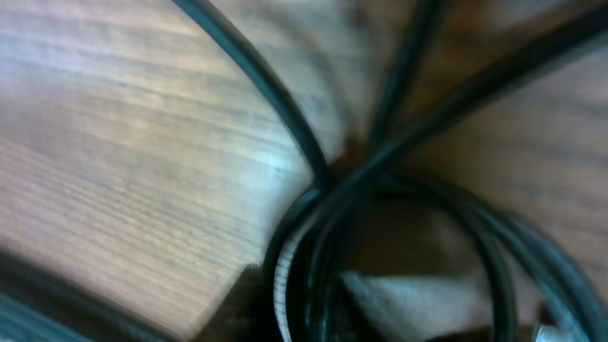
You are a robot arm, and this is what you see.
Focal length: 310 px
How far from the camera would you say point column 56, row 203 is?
13.4 cm.
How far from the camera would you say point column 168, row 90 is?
8.7 cm.
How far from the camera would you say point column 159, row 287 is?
13.9 cm.
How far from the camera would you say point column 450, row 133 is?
6.8 cm.
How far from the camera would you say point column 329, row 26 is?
6.6 cm.
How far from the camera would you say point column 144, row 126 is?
9.6 cm.
